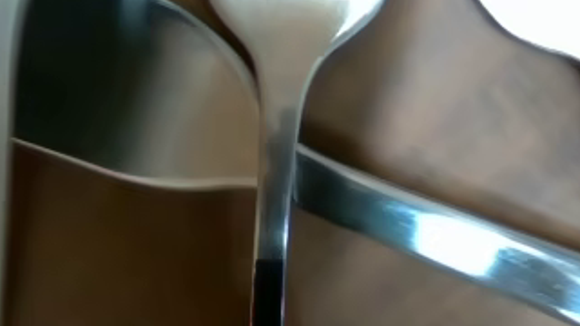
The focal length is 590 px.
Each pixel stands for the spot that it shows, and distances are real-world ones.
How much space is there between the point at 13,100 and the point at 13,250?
0.02 metres

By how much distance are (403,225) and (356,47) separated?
2.7 cm

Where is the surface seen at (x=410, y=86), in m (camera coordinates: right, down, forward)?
(0.016, -0.011, 0.082)

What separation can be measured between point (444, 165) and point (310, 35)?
27mm

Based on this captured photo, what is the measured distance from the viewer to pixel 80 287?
91mm

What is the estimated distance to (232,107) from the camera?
3.21 inches

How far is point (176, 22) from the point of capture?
78 millimetres

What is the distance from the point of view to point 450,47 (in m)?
0.08

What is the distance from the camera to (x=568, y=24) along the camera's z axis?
79 millimetres

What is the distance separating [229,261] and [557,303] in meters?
0.05

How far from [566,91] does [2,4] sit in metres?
0.08

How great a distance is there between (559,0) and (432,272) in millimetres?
42

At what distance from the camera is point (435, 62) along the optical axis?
0.08 meters

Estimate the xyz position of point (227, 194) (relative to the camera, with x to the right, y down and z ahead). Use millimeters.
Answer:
(-9, 5, 86)

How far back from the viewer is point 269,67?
3.07 inches

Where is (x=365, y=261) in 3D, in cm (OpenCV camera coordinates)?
(1.1, 1.5, 9.1)

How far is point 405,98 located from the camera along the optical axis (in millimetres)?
82

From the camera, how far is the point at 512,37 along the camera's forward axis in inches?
3.15
